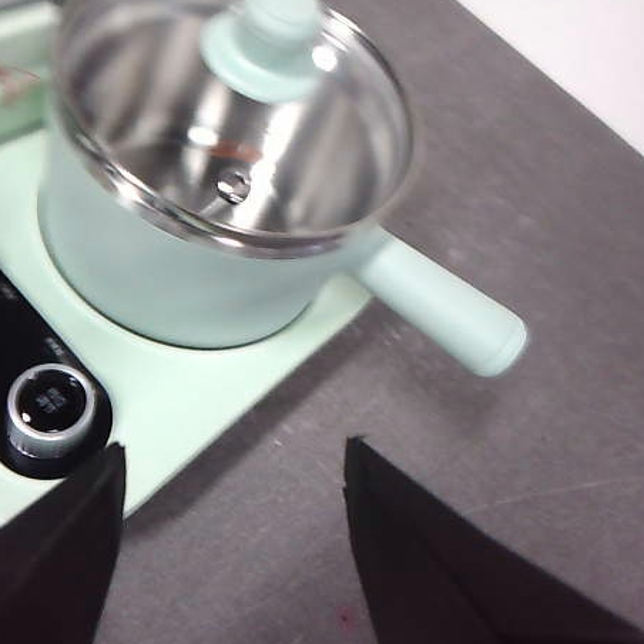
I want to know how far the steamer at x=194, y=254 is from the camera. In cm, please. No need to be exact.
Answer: 24
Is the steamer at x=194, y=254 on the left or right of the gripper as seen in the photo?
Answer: left
